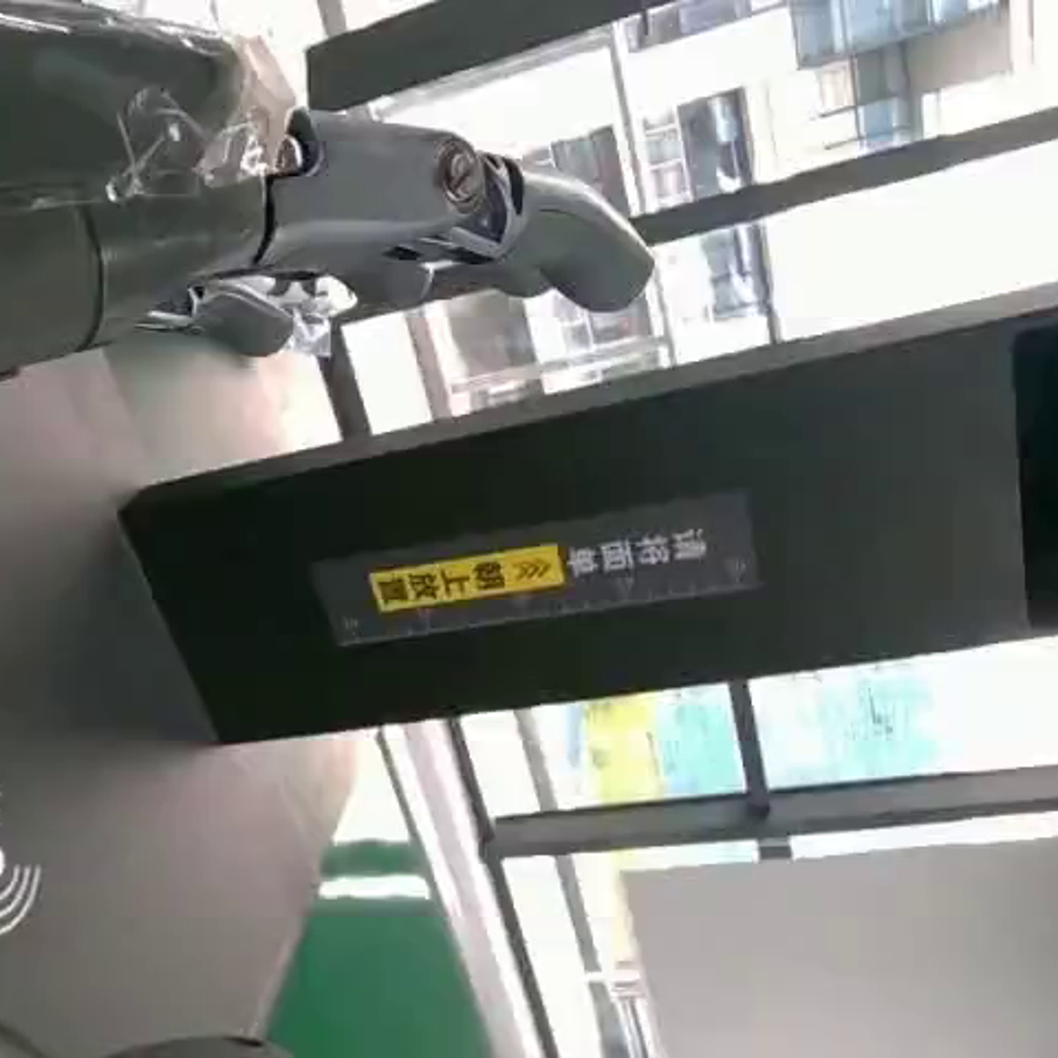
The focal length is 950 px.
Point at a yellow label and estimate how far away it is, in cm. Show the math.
Location: (514, 571)
Endpoints: (373, 593), (562, 564)
Apparent size = sqrt((562 - 373)**2 + (593 - 564)**2) = 191 px
True size ~ 9.6 cm
Distance from the camera = focal length * true size / apparent size = 950 * 9.6 / 191 = 47.7 cm
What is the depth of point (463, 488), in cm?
44.6
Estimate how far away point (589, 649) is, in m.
0.464
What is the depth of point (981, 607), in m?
0.410
